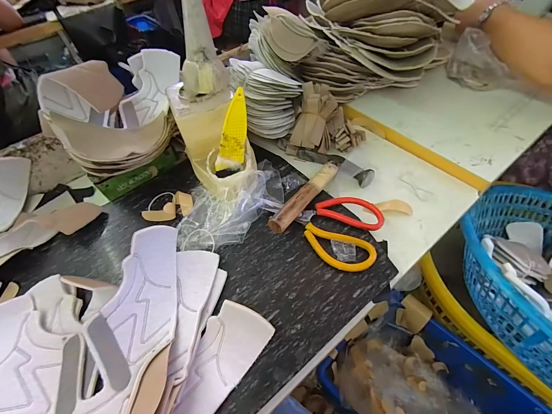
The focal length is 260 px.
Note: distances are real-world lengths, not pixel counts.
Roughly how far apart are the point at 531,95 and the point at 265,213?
1.919ft

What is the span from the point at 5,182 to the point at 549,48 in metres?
0.91

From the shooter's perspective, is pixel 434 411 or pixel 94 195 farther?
pixel 434 411

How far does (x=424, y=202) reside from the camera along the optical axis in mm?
426

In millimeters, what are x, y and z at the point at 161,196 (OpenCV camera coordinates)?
(-197, -19, 457)

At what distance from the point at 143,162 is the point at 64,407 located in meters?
0.32

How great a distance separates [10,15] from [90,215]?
84.0 cm

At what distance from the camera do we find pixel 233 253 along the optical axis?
0.38m

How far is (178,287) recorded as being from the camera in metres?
0.34

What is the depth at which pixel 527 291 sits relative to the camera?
0.37 meters

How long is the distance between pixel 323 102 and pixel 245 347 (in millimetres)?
392

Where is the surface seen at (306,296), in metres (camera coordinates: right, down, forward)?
(0.038, 0.114, 0.338)

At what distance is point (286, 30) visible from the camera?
1.461ft

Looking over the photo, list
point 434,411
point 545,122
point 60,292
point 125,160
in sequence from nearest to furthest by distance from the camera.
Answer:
point 60,292 < point 125,160 < point 545,122 < point 434,411

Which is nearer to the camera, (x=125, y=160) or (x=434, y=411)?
(x=125, y=160)

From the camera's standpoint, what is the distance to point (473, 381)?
58.0 centimetres

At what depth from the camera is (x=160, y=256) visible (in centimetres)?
34.8

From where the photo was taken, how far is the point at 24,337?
312mm

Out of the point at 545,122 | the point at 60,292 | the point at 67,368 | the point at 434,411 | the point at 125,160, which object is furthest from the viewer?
the point at 434,411

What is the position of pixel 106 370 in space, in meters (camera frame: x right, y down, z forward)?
(-0.182, 0.175, 0.283)

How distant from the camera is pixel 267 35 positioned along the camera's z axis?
440 millimetres

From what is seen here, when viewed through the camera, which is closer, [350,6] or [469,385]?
[350,6]

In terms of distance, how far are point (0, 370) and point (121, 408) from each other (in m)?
0.15
